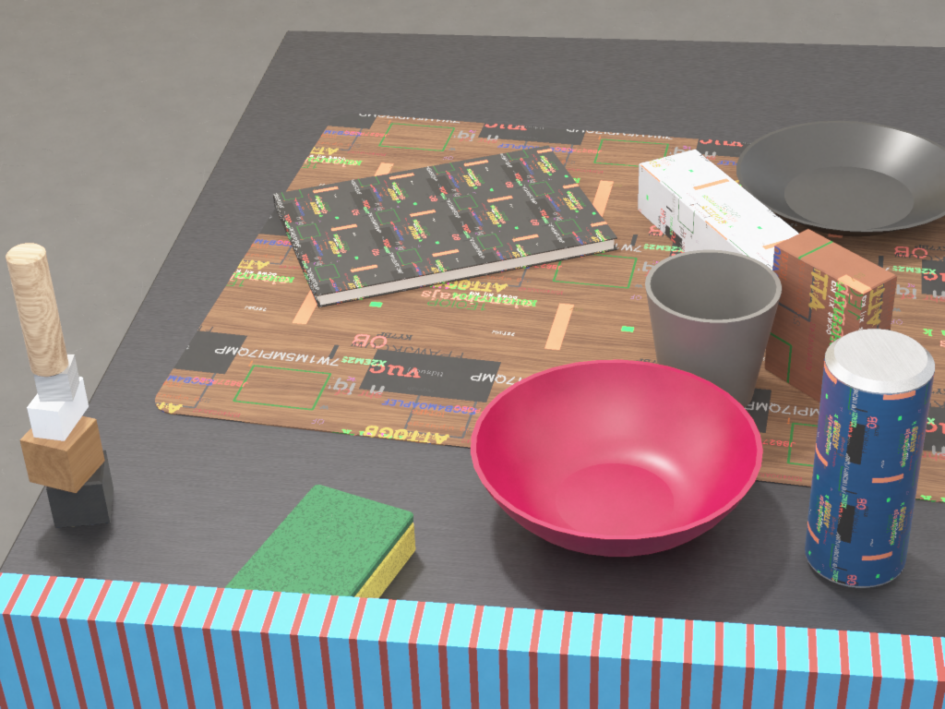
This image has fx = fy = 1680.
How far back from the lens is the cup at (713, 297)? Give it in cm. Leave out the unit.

103.0

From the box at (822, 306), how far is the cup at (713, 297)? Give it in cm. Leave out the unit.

7.5

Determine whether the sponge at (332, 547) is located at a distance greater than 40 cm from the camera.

Yes

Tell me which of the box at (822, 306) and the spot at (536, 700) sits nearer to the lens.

spot at (536, 700)

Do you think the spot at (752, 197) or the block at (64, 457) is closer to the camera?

block at (64, 457)

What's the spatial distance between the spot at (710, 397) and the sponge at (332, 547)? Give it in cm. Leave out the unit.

23.5

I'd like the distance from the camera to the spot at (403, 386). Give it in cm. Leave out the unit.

104.6

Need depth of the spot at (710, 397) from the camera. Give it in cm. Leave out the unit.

96.0

